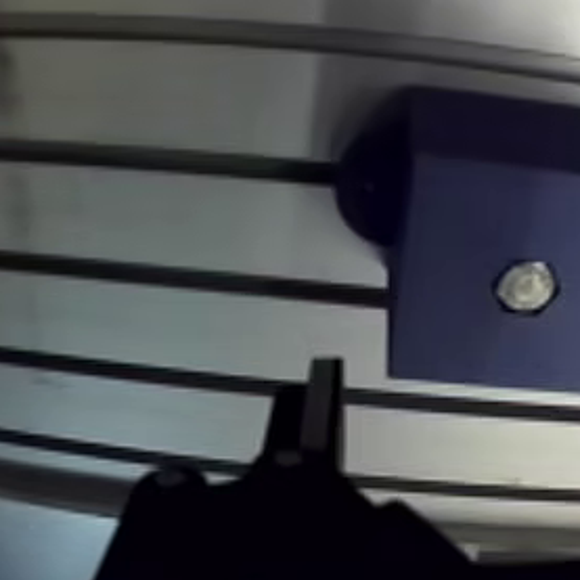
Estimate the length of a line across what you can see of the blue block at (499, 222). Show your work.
Real span ≈ 9.5 cm
Opposite edges: (485, 384), (511, 99)
Apparent span = sqrt((511 - 485)^2 + (384 - 99)^2) = 286 px
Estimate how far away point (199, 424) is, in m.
0.355
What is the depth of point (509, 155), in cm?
22.0
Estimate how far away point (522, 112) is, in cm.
25.9
